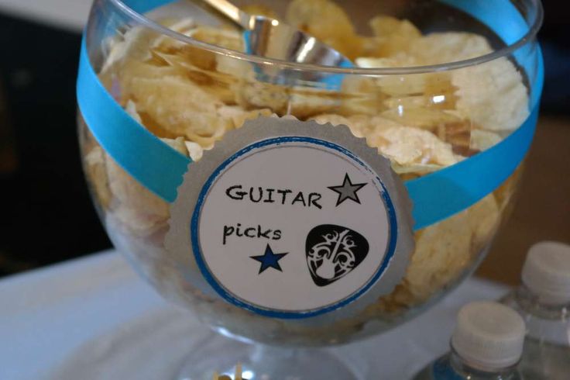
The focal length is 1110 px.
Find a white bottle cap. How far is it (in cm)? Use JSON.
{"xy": [489, 336], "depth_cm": 42.4}
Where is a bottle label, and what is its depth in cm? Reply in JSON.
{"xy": [292, 218], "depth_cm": 40.5}
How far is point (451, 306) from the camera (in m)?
0.57
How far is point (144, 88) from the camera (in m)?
0.43
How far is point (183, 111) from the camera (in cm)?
41.8
